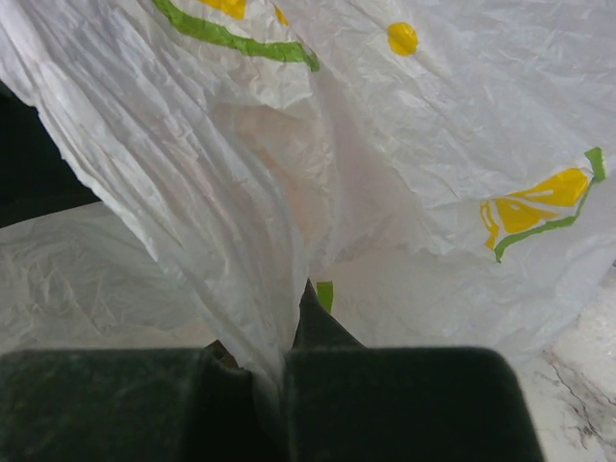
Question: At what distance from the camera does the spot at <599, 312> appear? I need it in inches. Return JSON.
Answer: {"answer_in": 9.9}

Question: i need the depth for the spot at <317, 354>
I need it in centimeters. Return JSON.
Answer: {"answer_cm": 3.4}

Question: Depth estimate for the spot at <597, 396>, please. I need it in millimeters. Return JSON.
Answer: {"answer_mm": 251}

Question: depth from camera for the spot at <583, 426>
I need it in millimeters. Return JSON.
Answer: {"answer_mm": 253}

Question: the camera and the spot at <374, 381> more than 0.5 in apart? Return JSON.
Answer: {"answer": true}

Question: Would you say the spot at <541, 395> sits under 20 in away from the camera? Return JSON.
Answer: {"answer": true}

